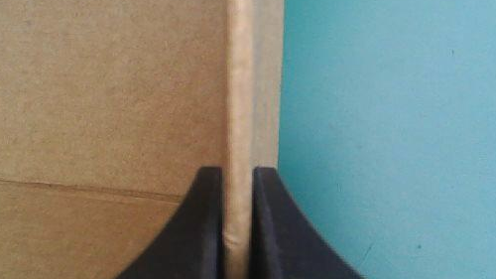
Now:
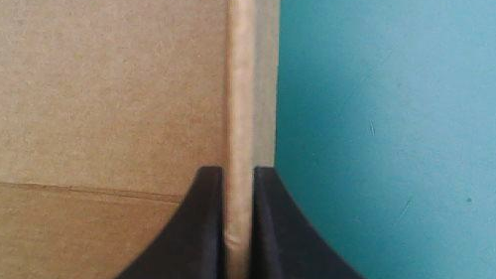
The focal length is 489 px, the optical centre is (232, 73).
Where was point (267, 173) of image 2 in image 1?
on the gripper
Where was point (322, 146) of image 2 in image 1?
[298, 199]
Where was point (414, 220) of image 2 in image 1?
[374, 264]
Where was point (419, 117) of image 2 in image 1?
[378, 176]
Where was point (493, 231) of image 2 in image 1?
[439, 273]
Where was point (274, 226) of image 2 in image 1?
on the gripper
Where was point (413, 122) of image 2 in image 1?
[373, 180]
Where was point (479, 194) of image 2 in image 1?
[427, 241]
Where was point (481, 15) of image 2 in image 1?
[426, 93]
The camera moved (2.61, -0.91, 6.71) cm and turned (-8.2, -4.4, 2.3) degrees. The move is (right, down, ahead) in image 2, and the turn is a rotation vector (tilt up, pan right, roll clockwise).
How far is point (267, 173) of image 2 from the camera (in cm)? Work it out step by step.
Same point in image 1: it moves with the camera, so can't triangulate
Depth ≈ 11.5 cm
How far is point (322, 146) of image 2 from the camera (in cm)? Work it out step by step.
Same point in image 1: (298, 199)
Lens distortion: small
With the camera's turn undone = (298, 199) rotated by (8.2, 4.4, -2.3) degrees = (338, 124)
Shift in y = 124 - 146 = -22 px
Pixels from centre = 124 - 73 = 51 px
Depth = (focal length · move down - pixels from centre · move ahead) / shift = (489 · (-0.91) - 51 · 6.71) / (-22) = (-444.99 - 342.21) / (-22) = -787.2 / (-22) = 35.8 cm
